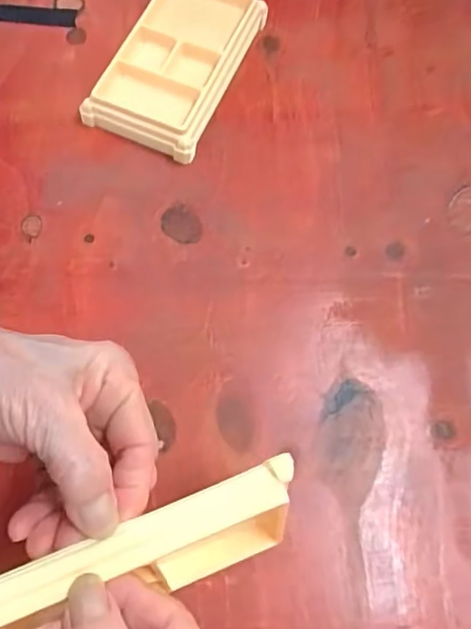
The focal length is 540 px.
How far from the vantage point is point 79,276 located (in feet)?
1.037

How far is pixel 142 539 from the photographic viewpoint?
8.24 inches

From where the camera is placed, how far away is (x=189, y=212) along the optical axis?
336mm

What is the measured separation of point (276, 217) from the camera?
342 mm

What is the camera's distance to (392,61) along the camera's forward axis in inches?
15.56

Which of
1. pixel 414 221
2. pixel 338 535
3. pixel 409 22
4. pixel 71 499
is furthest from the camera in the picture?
pixel 409 22

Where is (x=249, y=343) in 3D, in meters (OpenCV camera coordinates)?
(0.006, 0.015, 0.321)

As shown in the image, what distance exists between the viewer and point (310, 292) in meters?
0.334

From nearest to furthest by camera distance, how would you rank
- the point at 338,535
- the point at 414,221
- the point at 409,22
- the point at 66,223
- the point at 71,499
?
the point at 71,499
the point at 338,535
the point at 66,223
the point at 414,221
the point at 409,22

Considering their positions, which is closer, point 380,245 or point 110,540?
point 110,540

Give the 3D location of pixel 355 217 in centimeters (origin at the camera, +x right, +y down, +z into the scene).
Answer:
(7.4, -6.5, 35.2)

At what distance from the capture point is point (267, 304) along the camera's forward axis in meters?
0.329

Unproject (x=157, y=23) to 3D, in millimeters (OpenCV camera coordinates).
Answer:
(-55, -205, 352)

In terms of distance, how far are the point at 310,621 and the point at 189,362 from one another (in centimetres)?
13.7

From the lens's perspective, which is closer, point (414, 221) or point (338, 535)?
point (338, 535)

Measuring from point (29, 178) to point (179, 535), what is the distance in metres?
0.240

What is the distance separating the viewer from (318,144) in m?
0.373

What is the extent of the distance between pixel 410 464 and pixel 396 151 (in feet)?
0.664

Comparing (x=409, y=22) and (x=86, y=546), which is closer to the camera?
(x=86, y=546)

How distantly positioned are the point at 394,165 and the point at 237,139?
106 millimetres

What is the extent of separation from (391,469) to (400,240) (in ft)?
0.452

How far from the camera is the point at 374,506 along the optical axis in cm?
29.9

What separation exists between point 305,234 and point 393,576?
7.37 inches
